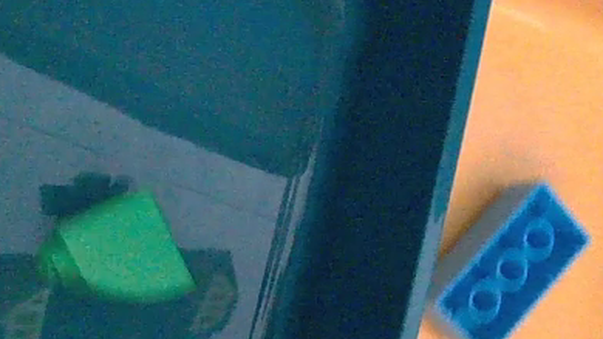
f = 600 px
### After mirroring the image left-to-right, is the blue lego at (512, 267) on the left or right side?
left

### Packing a shelf left to right in the order shown in the photo, does the green lego at (115, 251) go in after or before the blue lego at (512, 267)?
before

